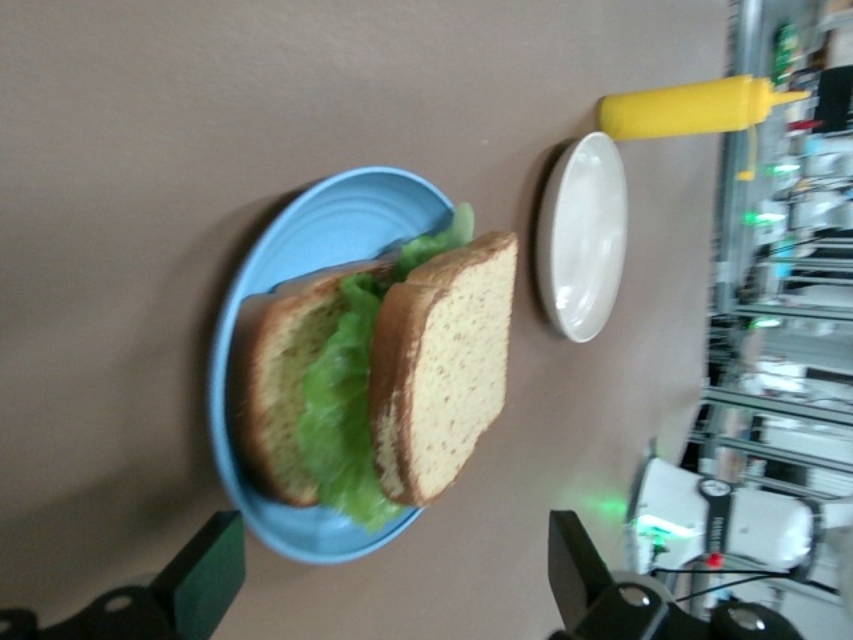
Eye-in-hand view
1. How much more forward travel do the fingers need to be level with the blue plate at (x=360, y=212)?
11.8cm
2. What's the sideways correction so the jaws line up with the sandwich at (x=368, y=367)?
Left 1.6cm
3. Please say if the blue plate at (x=360, y=212) is on the left or right of the tool.
Left
4. Relative to the gripper, is the bread slice at (x=440, y=350) on the left? Write 1 for yes and 0 for no.
0
5. In gripper-forward terms, how far away is the sandwich at (x=368, y=367) from the tips?
5.4cm
6. What up/down adjustment of the end effector, in its own frame, centers it on the sandwich at (x=368, y=367)?
Up 4.0cm
